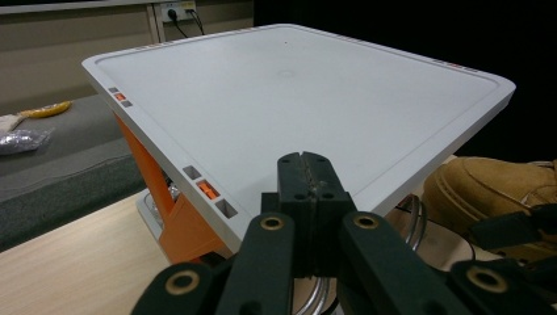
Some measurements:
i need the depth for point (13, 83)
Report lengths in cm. That's 110.2 cm.
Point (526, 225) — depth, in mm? Roughly 203 mm from the viewpoint.
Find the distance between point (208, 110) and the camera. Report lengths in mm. Roughly 170 mm.
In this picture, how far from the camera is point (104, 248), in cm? I'd estimate 28.7 cm.
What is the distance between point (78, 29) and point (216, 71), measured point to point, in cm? roughly 125.9 cm
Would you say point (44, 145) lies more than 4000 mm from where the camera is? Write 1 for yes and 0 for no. 0
